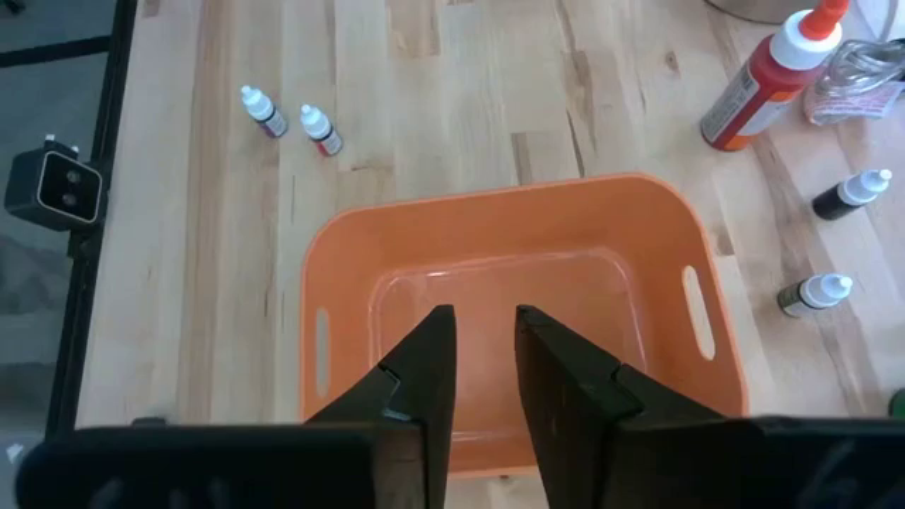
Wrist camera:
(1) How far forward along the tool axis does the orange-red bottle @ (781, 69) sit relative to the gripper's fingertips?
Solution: 170 mm.
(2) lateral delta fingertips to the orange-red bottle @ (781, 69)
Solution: Right by 168 mm.
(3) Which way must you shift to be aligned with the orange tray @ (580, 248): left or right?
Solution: Right.
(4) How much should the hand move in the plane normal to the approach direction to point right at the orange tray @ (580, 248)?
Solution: Right by 74 mm / down by 47 mm.
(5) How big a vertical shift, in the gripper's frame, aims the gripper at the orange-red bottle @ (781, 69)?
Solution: Up by 62 mm.
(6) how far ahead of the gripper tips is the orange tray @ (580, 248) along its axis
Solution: 187 mm.
